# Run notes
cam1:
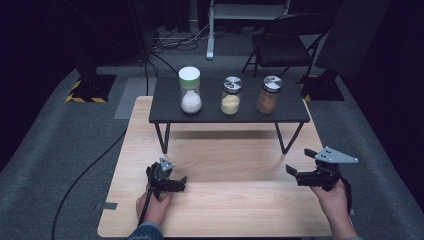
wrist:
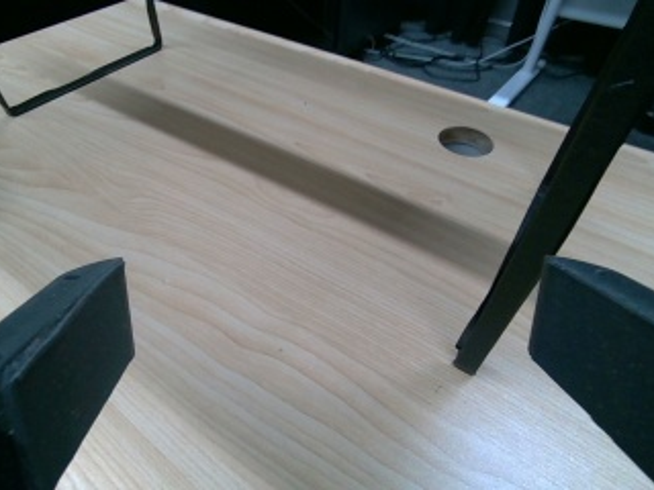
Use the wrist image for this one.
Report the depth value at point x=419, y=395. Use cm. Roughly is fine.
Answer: Around 25 cm
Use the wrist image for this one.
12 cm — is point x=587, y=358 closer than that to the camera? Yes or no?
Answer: Yes
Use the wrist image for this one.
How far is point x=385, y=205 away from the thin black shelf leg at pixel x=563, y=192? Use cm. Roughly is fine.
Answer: Around 20 cm
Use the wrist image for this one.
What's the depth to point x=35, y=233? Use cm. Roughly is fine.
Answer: Around 31 cm
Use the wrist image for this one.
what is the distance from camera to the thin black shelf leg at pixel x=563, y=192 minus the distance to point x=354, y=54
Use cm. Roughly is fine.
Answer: Around -177 cm
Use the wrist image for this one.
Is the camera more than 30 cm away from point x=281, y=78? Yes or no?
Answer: Yes
